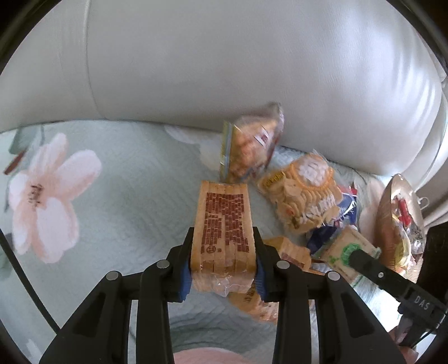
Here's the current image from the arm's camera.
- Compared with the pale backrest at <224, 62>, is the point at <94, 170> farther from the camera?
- yes
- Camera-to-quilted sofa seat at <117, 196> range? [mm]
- 158 mm
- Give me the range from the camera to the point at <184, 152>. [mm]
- 199 mm
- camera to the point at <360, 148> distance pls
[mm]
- 218 mm
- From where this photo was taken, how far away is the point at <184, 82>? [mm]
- 142 mm
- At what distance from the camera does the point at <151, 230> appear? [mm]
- 155 mm
